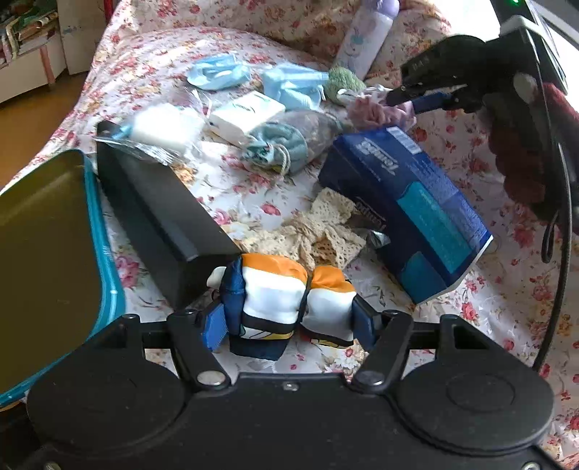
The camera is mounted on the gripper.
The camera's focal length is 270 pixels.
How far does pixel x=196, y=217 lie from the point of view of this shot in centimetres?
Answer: 18.3 centimetres
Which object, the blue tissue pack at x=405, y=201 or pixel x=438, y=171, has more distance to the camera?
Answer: Pixel x=438, y=171
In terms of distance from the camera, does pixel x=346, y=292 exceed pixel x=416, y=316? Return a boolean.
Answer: False
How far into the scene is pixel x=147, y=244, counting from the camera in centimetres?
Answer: 16.6 centimetres
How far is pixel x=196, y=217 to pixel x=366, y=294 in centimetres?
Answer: 15.0 centimetres
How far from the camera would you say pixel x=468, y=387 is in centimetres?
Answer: 4.8 centimetres
